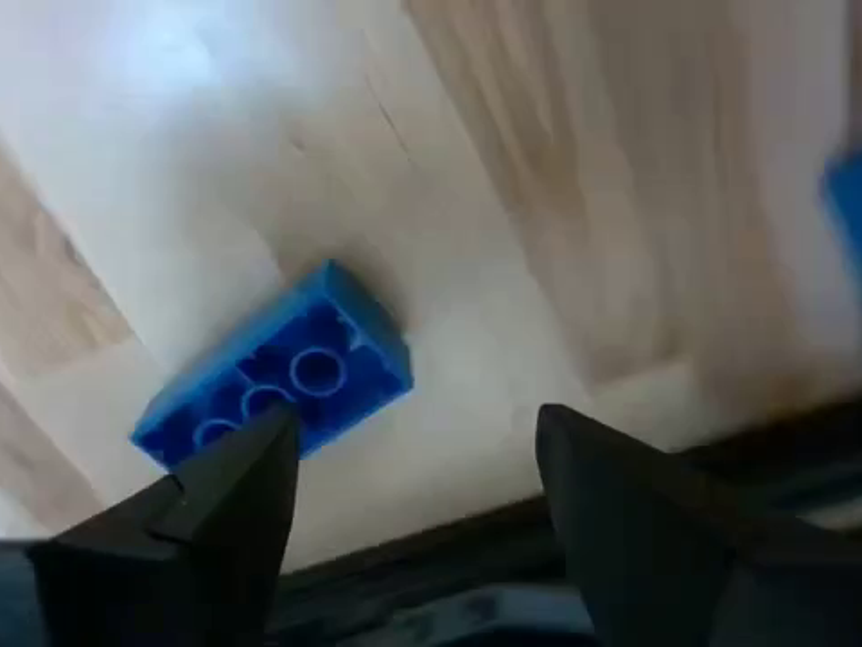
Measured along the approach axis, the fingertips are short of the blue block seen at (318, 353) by 27 millimetres.
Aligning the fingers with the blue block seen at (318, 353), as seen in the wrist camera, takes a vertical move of 4 millimetres up.
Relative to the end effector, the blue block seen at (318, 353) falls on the left.
